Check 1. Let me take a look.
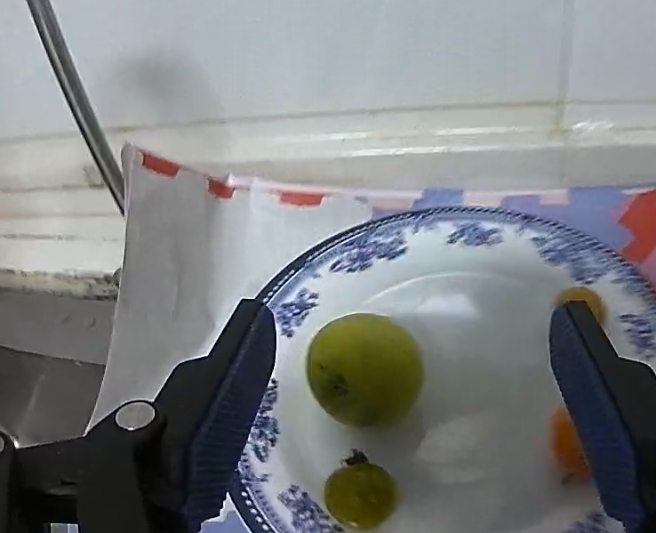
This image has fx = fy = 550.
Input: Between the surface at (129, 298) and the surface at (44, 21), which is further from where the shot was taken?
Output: surface at (129, 298)
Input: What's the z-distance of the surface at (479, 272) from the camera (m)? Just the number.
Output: 0.286
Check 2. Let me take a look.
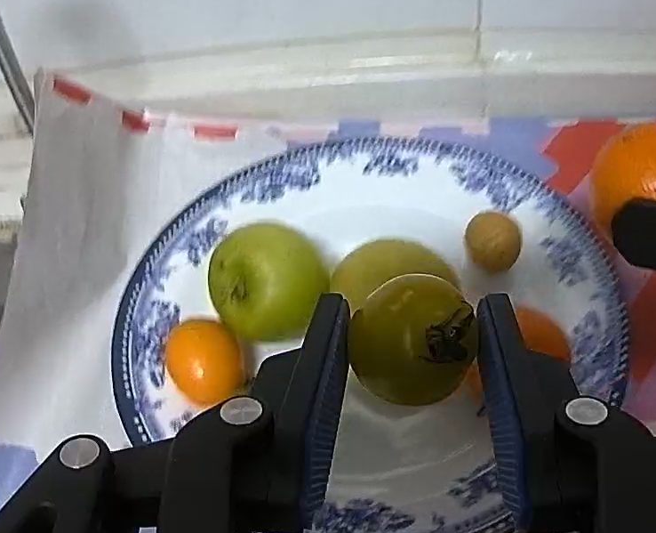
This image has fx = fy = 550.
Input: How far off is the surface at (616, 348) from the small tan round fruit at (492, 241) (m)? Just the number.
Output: 0.071
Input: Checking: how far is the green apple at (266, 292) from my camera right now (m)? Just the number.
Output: 0.207
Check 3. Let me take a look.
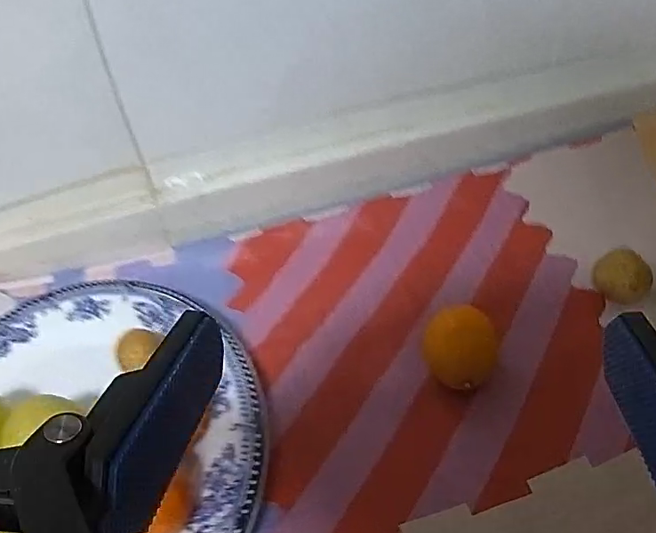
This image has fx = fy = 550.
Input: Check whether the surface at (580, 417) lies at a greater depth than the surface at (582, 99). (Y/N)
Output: N.
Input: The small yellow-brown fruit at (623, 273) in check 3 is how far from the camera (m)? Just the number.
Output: 0.234
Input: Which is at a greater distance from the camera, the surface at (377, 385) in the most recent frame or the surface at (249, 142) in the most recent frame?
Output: surface at (249, 142) in the most recent frame
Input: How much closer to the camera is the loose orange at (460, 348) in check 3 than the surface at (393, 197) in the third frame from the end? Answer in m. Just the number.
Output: 0.100
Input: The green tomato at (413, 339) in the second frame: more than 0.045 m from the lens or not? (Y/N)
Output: Y.
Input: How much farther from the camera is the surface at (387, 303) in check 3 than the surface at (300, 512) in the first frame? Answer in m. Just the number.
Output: 0.069
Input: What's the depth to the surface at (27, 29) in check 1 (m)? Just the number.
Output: 0.293
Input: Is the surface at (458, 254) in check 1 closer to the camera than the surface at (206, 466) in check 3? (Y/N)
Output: N.
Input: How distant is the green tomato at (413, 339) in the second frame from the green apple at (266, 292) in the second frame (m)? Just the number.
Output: 0.103
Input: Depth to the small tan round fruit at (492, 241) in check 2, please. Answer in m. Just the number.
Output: 0.230
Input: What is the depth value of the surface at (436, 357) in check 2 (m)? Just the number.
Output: 0.112
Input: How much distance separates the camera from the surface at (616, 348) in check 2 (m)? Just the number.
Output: 0.194
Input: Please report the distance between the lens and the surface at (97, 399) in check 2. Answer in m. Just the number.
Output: 0.229
